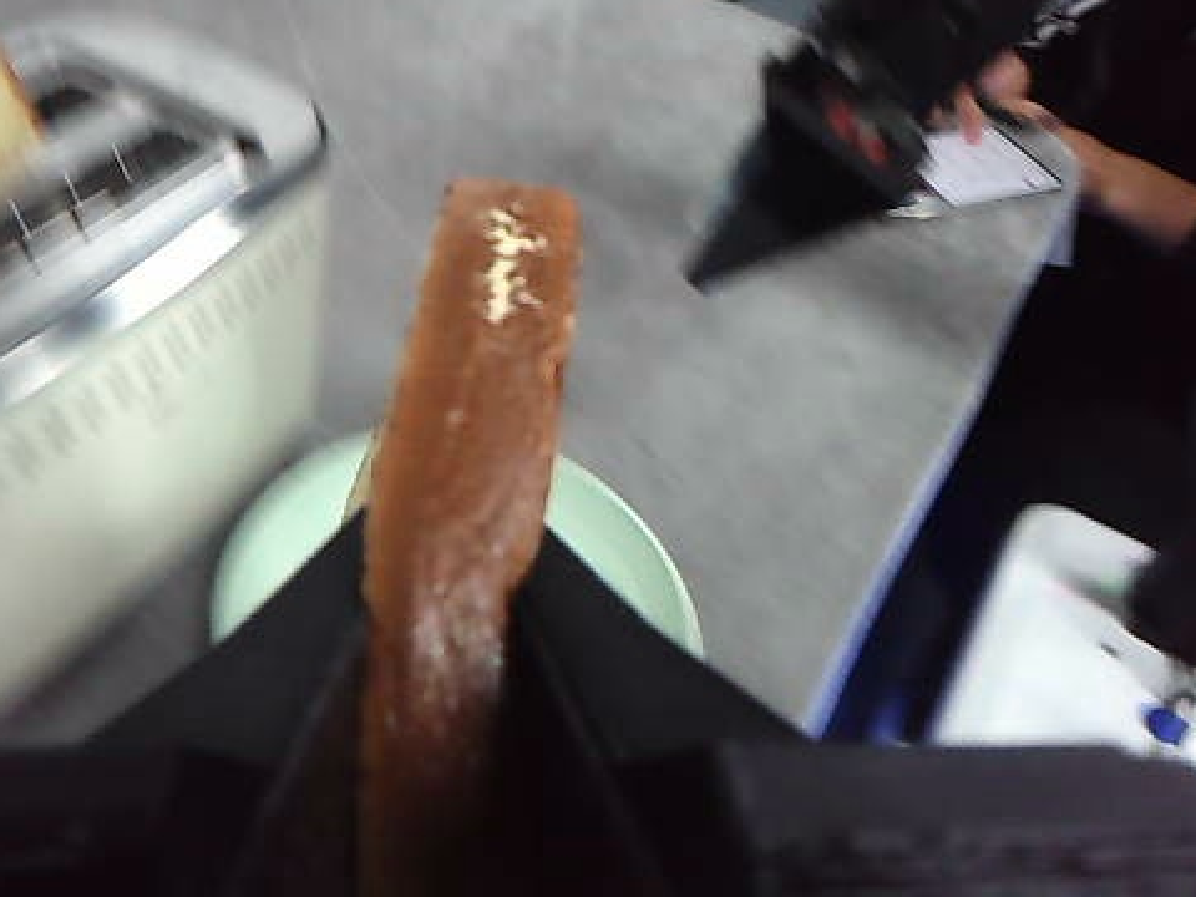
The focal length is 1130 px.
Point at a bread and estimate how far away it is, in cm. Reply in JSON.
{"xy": [462, 499], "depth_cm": 10.1}
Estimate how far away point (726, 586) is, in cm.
53.3
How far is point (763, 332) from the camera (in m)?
0.67
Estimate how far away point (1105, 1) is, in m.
1.00
